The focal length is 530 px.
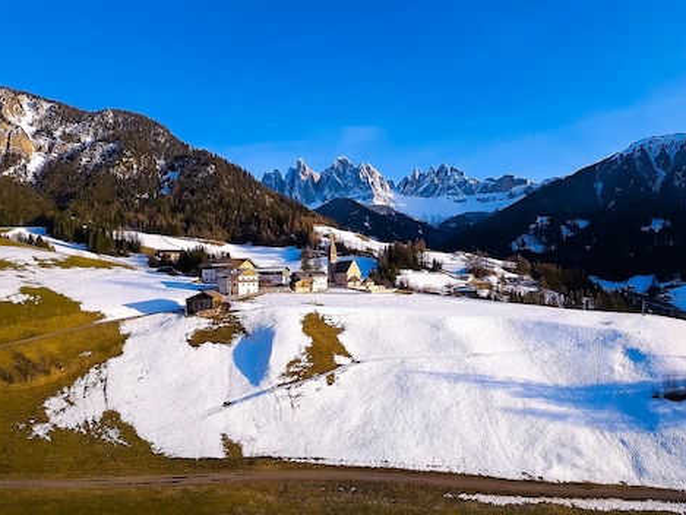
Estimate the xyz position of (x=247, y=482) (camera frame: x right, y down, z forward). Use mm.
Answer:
(-9656, 23179, 55803)

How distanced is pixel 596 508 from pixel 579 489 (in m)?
3.88

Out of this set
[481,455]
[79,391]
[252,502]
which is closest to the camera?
[252,502]

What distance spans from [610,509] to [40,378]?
7222cm

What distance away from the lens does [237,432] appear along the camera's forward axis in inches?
2614

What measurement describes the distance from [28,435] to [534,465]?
58.0m

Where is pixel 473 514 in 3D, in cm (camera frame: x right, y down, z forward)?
(1234, 2428, 4943)

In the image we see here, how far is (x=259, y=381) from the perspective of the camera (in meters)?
77.0

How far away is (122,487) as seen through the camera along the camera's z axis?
54022mm

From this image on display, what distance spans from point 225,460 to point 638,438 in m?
49.6

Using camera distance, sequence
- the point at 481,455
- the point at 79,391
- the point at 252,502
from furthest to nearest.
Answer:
the point at 79,391
the point at 481,455
the point at 252,502

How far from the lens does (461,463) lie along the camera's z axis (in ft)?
198

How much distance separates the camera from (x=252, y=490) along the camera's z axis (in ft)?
176

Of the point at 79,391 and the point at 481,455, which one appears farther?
the point at 79,391

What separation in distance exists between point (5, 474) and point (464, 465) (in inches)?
1878

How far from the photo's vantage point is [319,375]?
77866 millimetres

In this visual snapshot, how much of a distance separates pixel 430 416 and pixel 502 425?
9163 mm

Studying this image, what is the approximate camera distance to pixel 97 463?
59.1 meters

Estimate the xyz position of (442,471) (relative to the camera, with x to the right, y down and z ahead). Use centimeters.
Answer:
(1119, 2399, 5877)

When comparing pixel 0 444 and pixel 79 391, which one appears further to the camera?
pixel 79 391

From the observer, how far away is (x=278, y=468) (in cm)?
5916

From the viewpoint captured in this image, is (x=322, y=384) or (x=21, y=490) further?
(x=322, y=384)

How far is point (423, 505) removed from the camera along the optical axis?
51.0 metres
